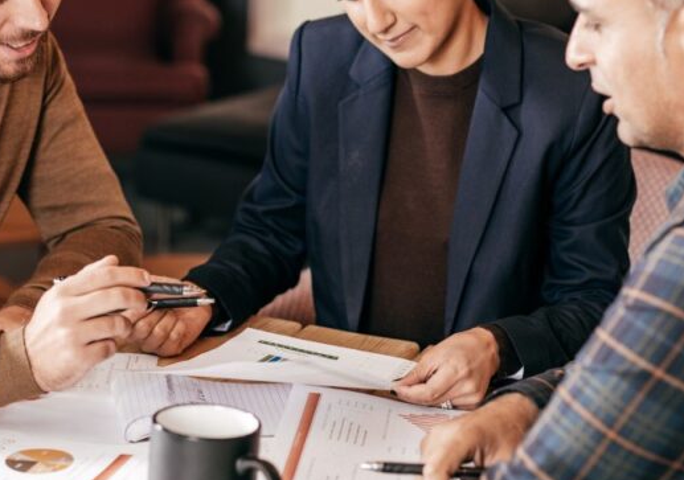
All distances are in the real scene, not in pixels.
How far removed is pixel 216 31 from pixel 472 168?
3441 mm

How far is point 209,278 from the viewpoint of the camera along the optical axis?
77.1 inches

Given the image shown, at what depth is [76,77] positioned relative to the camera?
4.90 metres

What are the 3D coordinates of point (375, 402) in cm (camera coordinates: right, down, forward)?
(4, 18, 164)

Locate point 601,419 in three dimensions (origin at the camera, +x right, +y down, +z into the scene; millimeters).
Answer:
(209, 145, 1183)

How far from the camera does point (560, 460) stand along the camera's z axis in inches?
47.1

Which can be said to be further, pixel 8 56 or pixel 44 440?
pixel 8 56

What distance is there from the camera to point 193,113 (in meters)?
4.54

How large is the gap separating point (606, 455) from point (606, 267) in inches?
33.5

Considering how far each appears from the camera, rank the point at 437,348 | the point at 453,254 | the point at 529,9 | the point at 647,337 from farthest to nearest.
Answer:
1. the point at 529,9
2. the point at 453,254
3. the point at 437,348
4. the point at 647,337

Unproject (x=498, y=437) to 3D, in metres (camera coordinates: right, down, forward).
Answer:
(0.15, 0.19, 1.45)

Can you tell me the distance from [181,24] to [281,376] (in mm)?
3709

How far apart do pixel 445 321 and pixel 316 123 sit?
1.15ft

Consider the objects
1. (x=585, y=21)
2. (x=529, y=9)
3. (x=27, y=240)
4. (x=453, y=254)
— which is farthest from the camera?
(x=27, y=240)

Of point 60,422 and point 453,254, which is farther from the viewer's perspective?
point 453,254

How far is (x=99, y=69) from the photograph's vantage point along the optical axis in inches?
198

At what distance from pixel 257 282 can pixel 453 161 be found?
338mm

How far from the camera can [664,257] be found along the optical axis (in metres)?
1.18

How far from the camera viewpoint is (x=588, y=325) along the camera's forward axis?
193cm

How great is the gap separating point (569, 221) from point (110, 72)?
3233 mm

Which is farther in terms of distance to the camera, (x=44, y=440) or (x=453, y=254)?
(x=453, y=254)

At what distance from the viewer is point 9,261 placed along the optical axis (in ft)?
15.1

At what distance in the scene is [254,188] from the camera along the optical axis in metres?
2.22
